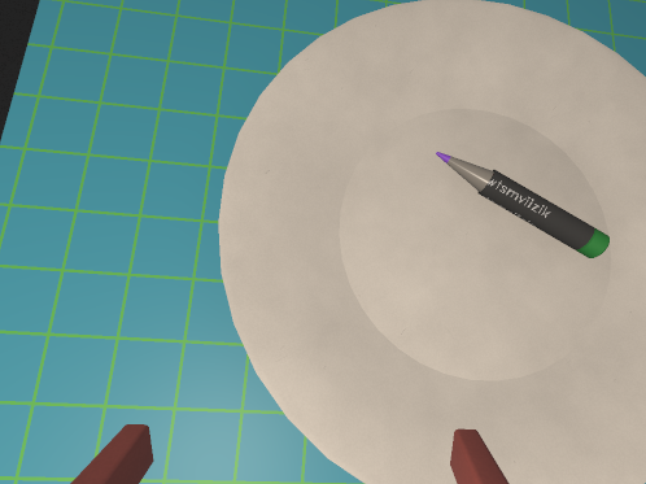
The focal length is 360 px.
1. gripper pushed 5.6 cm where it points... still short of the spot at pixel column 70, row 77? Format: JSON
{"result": true}
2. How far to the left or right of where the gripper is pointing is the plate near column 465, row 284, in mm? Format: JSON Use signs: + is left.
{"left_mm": -75}
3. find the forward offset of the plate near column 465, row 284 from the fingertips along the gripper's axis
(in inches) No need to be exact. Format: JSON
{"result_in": 3}
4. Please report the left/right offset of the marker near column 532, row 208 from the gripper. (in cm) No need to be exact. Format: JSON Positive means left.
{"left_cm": -11}
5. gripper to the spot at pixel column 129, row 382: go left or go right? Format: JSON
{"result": "left"}
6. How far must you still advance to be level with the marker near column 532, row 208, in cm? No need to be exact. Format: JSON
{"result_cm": 9}
